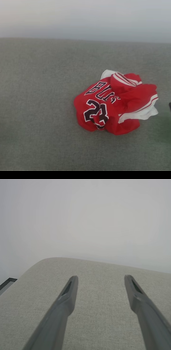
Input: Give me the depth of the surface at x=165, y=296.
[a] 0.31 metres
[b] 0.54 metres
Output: [a] 0.31 metres
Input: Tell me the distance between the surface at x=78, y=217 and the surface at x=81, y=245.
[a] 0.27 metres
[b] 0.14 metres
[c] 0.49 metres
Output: [b] 0.14 metres
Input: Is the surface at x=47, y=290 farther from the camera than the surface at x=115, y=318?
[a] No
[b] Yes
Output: [b] Yes
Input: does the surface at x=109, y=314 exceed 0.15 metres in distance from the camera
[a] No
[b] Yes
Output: [b] Yes
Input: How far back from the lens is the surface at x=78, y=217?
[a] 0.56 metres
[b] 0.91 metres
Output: [a] 0.56 metres
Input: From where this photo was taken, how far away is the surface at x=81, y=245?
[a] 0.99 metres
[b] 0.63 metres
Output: [b] 0.63 metres
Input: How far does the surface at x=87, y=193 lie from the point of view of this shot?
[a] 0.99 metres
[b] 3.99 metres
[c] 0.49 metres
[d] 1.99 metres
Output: [c] 0.49 metres
